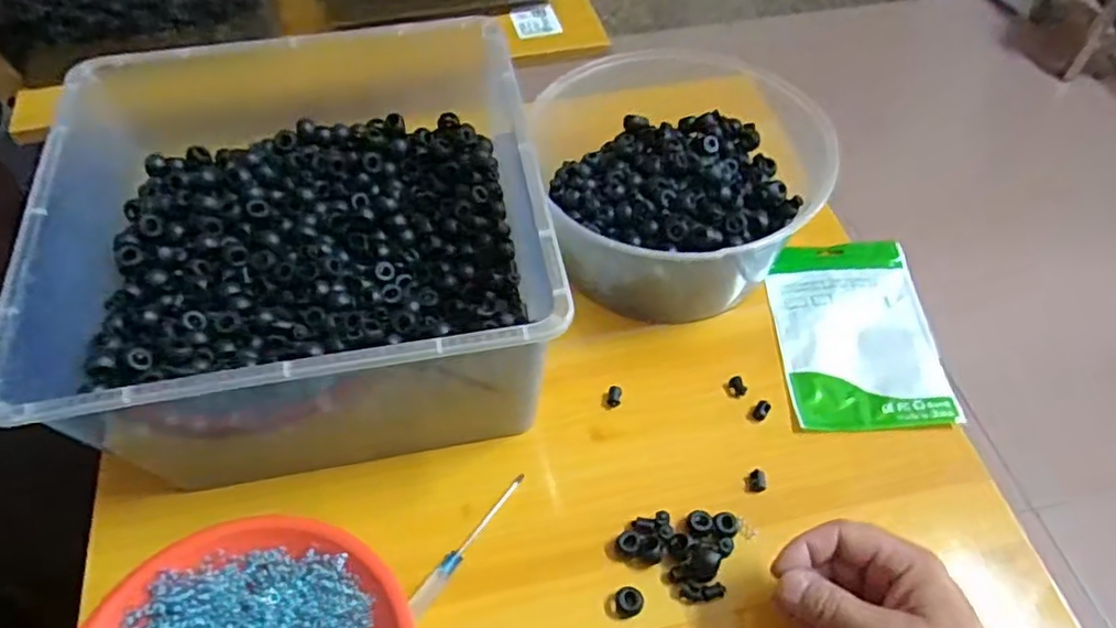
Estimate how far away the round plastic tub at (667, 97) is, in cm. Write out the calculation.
Edge pixels: (539, 160), (840, 160)
True size ≈ 24.9 cm
Size in the image = 840 − 539 = 301 px
Focal length ≈ 680 px
Distance from the camera = focal length × true size ÷ size in the image = 680 × 24.9 ÷ 301 = 56.3 cm
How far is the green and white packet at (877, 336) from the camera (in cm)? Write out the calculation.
Edge pixels: (782, 250), (963, 422)
True size ≈ 19.7 cm
Size in the image = √((963 − 782)² + (422 − 250)²) = 250 px
Distance from the camera = focal length × true size ÷ size in the image = 680 × 19.7 ÷ 250 = 53.6 cm
